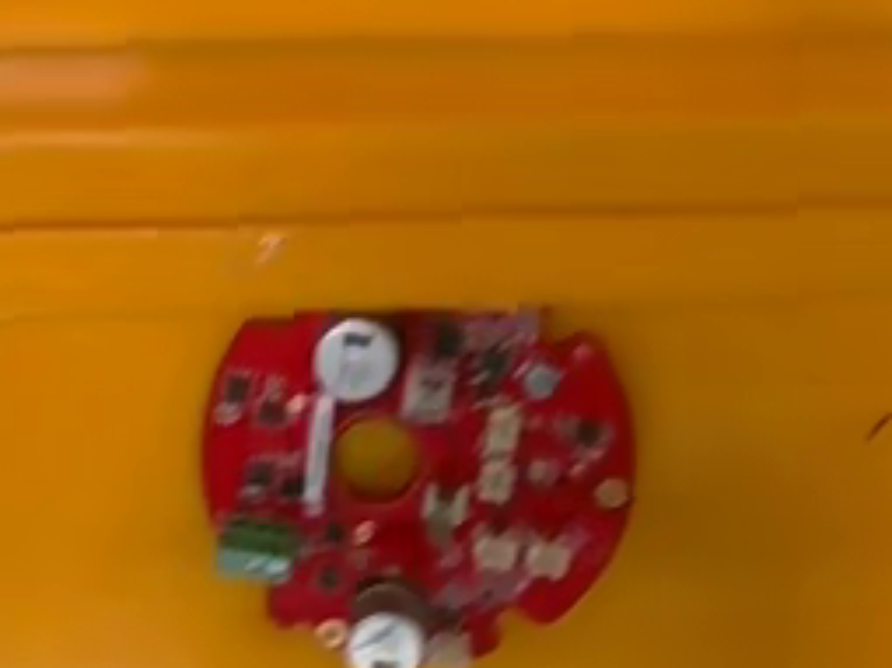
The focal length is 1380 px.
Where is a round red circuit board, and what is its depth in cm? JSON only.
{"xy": [519, 466], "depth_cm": 28.5}
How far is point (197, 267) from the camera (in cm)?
21.8
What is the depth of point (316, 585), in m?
0.300
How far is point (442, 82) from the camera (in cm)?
25.0
